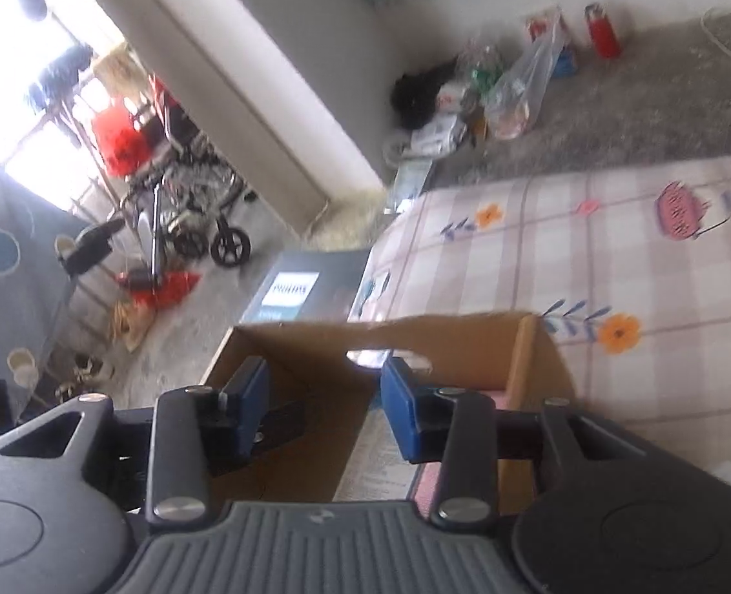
real distance the point at column 618, row 593 to the point at column 430, row 166 (centimeters) = 153
range the point at column 110, row 57 to the point at column 146, row 190 (centimeters) = 95
the point at column 545, row 268 distance to camera (centimeters) = 45
the point at column 551, row 165 depth value (centimeters) = 122
the point at column 551, row 165 → the point at column 545, row 268 length (centimeters) = 89
excess range of the point at column 430, row 166 relative to the point at column 571, row 223 (centimeters) = 103
